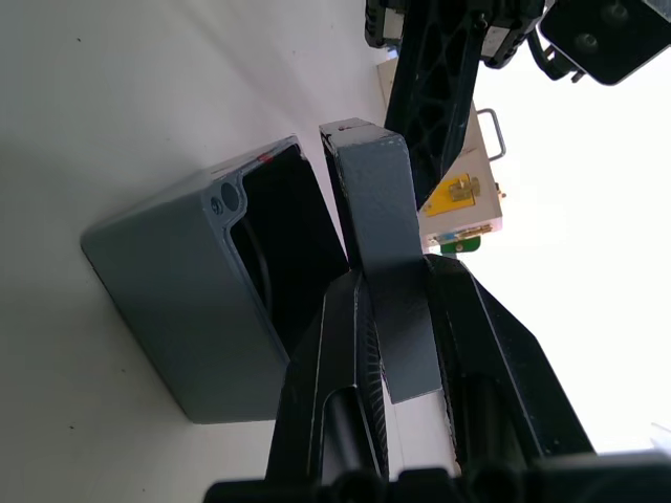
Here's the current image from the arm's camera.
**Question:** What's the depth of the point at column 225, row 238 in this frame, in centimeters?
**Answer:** 9.1 cm.

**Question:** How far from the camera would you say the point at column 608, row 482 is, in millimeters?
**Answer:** 44 mm.

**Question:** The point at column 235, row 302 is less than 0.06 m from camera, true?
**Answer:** No.

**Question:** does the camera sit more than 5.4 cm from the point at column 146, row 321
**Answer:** Yes.

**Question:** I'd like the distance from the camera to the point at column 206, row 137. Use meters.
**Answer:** 0.143 m.

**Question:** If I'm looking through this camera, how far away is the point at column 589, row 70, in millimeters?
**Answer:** 161 mm.

